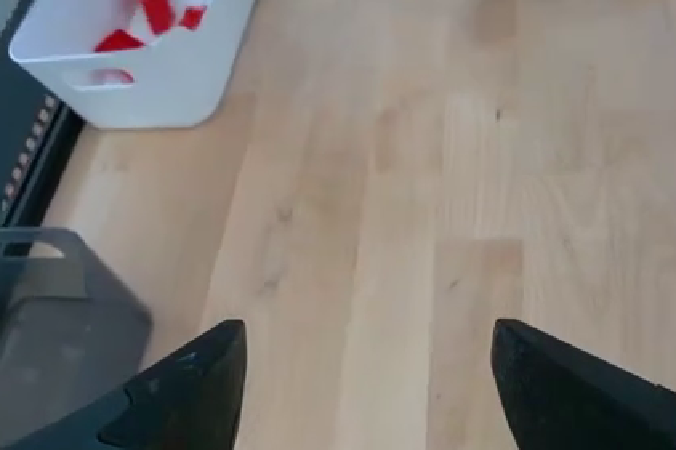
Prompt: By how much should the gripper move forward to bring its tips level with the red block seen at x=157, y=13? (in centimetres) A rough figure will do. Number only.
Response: 40

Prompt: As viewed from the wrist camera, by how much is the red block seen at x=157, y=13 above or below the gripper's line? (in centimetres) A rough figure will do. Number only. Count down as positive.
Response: -10

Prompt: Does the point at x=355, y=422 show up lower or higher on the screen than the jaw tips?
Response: lower

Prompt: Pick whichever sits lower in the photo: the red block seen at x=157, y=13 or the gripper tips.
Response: the gripper tips

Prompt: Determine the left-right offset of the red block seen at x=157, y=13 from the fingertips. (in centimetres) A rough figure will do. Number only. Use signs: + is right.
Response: -15

